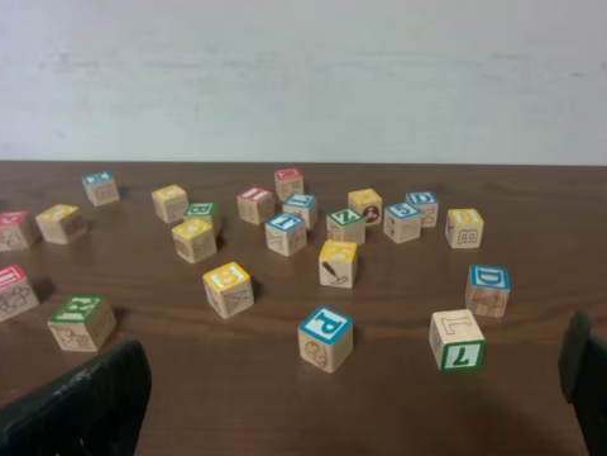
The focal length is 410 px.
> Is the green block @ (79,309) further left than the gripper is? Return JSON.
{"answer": true}
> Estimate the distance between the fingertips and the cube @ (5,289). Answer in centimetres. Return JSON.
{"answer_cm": 37.0}
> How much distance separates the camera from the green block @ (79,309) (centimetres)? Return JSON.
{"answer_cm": 30.8}
